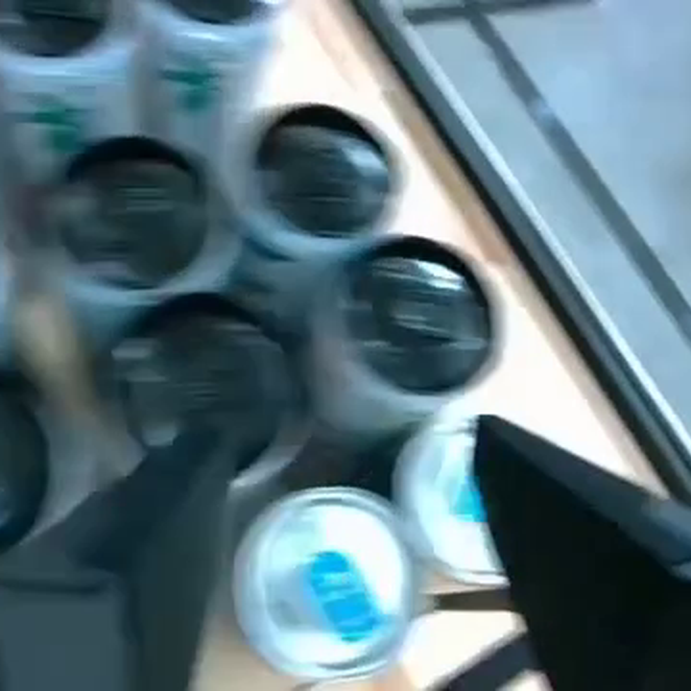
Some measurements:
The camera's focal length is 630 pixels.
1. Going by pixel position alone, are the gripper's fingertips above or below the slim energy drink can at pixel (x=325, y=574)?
Above.
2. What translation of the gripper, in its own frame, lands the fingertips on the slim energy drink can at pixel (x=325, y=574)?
0.5 centimetres to the left, 6.6 centimetres down, 4.4 centimetres forward.
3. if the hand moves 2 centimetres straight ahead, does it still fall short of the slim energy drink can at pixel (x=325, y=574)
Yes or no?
Yes.
